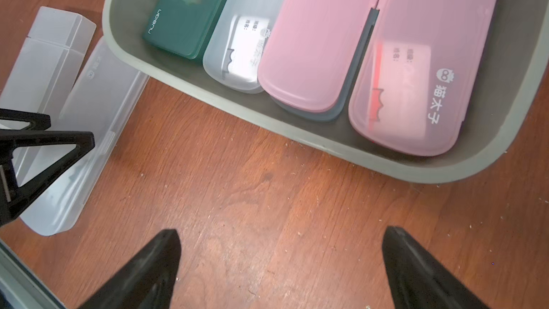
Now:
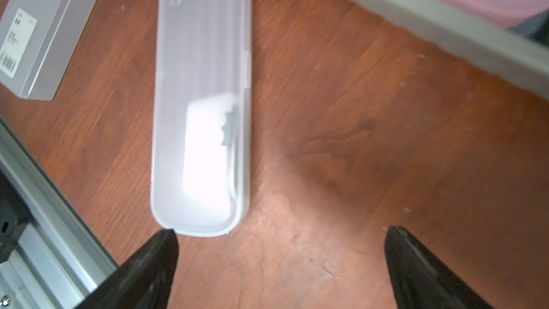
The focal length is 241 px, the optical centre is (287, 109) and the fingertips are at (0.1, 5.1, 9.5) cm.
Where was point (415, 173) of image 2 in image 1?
[301, 205]
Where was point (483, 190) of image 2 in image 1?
[342, 210]
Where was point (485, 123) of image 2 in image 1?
[337, 166]
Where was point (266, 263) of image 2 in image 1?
[207, 297]
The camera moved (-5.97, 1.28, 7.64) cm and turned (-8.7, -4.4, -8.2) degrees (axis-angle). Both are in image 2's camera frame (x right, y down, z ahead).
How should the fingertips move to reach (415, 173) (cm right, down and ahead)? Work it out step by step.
Same point in image 1: (301, 205)
Lens distortion: small
Without the rotation = (301, 205) rotated by (8.7, 4.4, 8.2) degrees = (308, 167)
Parallax in x = 308 - 415 = -107 px
Pixels from centre = 308 - 287 = 21 px
Depth = (focal length * move right - pixels from centre * move ahead) / parallax = (241 * (-5.97) - 21 * 7.64) / (-107) = (-1438.77 - 160.44) / (-107) = -1599.21 / (-107) = 14.9 cm
Right of the camera: about 7.9 cm
Down from the camera: about 3.7 cm
From the fingertips = (right, down, depth) - fingertips = (7.9, 3.7, 14.9) - (0.1, 5.1, 9.5) = (7.8, -1.4, 5.4) cm
If I closed now, would that point be between the fingertips? no
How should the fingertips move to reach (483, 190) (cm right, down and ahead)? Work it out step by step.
Same point in image 1: (342, 210)
Lens distortion: small
Without the rotation = (342, 210) rotated by (8.7, 4.4, 8.2) degrees = (346, 178)
Parallax in x = 346 - 483 = -137 px
Pixels from centre = 346 - 287 = 59 px
Depth = (focal length * move right - pixels from centre * move ahead) / parallax = (241 * (-5.97) - 59 * 7.64) / (-137) = (-1438.77 - 450.76) / (-137) = -1889.53 / (-137) = 13.8 cm
Right of the camera: about 11.3 cm
Down from the camera: about 4.4 cm
From the fingertips = (right, down, depth) - fingertips = (11.3, 4.4, 13.8) - (0.1, 5.1, 9.5) = (11.2, -0.7, 4.3) cm
If I closed now, would that point be between the fingertips? no
